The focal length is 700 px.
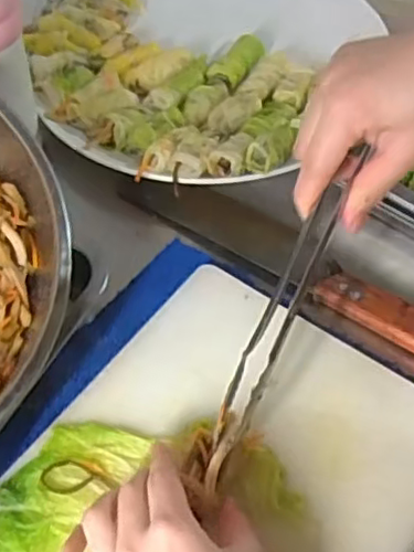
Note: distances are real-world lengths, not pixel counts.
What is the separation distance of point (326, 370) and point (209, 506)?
12.7 cm

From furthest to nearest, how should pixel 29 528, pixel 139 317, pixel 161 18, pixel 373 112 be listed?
pixel 161 18 > pixel 139 317 > pixel 29 528 > pixel 373 112

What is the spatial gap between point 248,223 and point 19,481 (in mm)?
263

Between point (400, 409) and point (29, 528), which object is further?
point (400, 409)

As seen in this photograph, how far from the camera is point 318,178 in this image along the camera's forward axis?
39.2 centimetres

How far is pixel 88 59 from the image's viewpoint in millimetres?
648

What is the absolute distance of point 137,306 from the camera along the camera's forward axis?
52.6cm

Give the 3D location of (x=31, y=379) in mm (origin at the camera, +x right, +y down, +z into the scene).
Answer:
(-108, 63, 430)

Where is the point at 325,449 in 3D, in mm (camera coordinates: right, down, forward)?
(73, 107, 451)

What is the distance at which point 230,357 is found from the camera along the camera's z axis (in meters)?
0.491

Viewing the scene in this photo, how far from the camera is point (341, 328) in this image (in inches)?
20.60

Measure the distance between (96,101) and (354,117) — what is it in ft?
0.994

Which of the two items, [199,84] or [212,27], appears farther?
[212,27]

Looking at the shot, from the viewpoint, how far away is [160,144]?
1.828 feet

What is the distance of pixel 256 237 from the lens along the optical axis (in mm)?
562

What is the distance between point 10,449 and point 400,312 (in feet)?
0.919

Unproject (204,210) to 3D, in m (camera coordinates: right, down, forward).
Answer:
(-0.002, -0.054, 0.572)

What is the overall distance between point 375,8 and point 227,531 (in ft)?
1.856

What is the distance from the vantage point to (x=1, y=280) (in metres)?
0.472

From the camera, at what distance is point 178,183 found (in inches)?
22.12

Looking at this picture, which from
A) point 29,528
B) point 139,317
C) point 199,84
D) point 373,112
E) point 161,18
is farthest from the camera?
point 161,18

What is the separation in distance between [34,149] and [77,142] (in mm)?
111
